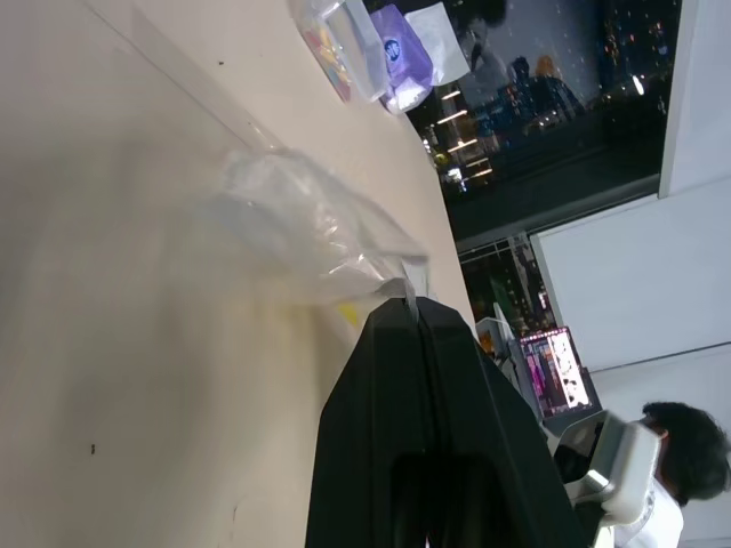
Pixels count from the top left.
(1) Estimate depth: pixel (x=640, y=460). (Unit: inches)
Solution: Somewhere near 7.7 inches.
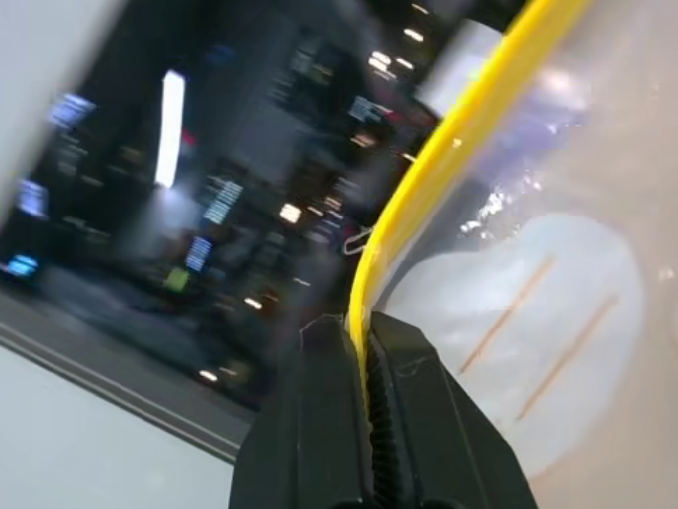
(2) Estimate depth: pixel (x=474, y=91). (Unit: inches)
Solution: Somewhere near 3.2 inches.
